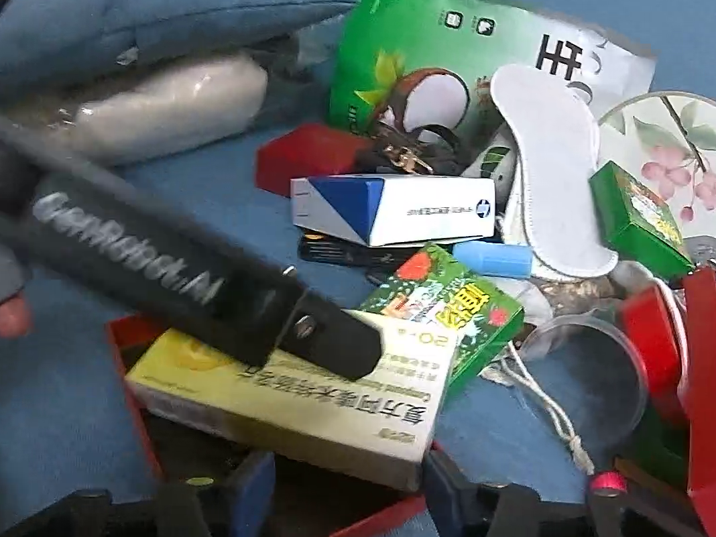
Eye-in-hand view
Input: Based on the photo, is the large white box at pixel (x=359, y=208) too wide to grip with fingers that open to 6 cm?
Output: no
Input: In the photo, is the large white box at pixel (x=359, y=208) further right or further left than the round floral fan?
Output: left
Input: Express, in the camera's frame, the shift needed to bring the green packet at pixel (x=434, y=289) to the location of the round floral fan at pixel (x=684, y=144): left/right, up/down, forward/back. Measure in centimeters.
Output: 24.1 to the right; 14.3 up; 10.1 forward
